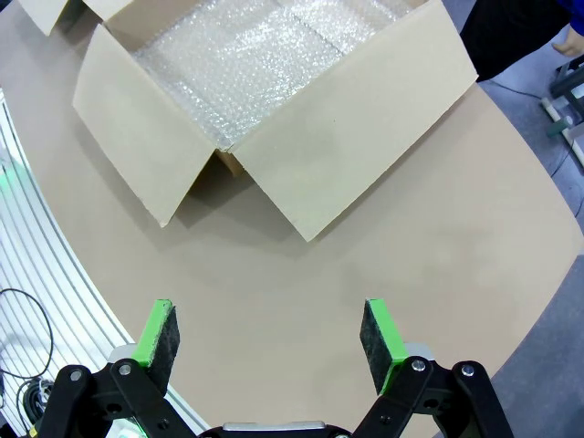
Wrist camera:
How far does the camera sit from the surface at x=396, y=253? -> 379 millimetres, roughly.
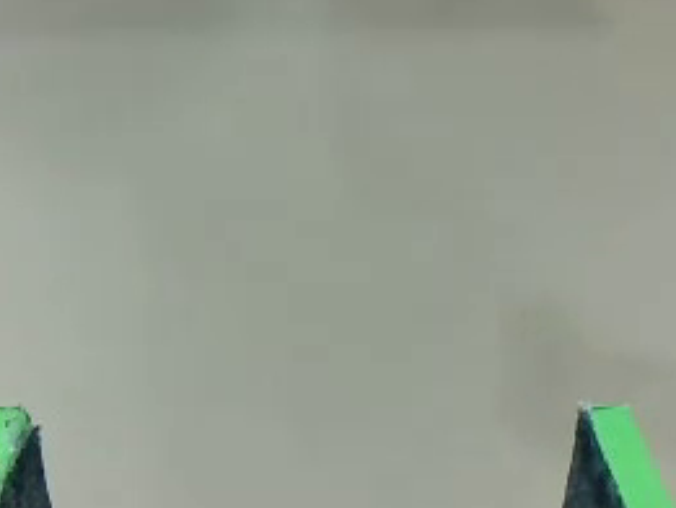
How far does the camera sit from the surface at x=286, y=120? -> 383 millimetres, roughly.
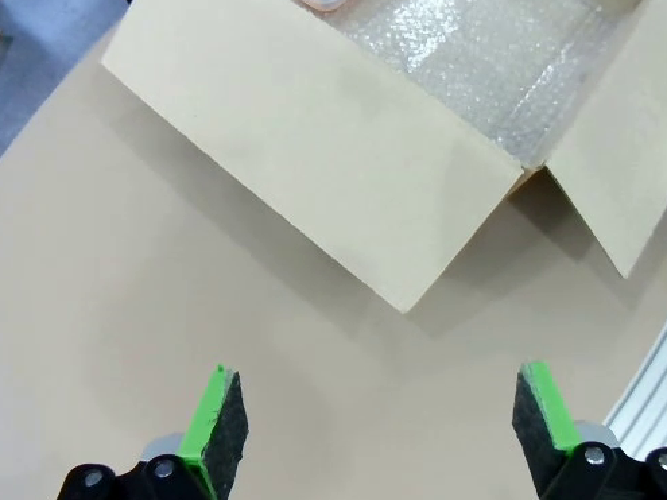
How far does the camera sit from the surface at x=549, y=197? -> 388 millimetres, roughly.
